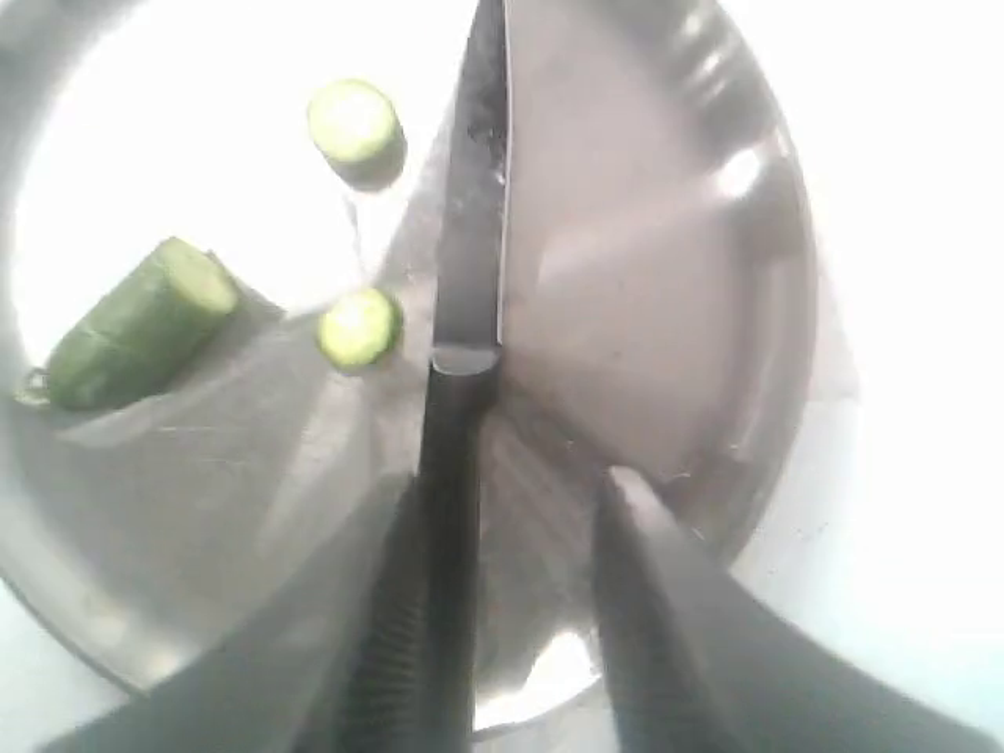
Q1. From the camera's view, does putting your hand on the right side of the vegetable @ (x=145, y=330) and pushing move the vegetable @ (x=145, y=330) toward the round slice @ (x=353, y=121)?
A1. no

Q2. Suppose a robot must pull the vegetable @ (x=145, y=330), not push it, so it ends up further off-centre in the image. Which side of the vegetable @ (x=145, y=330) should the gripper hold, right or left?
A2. left

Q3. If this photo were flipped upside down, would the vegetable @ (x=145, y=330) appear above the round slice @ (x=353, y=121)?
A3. yes

